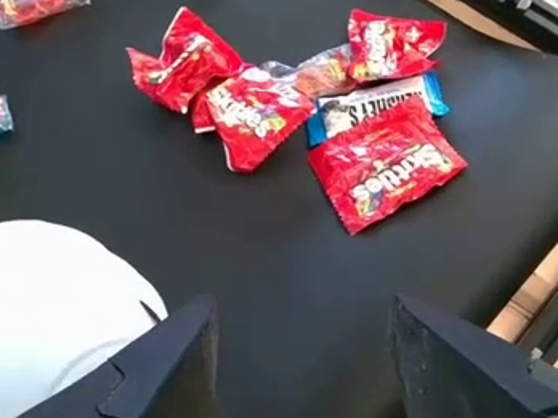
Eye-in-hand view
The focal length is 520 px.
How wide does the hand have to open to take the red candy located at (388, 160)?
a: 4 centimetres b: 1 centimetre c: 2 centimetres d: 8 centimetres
d
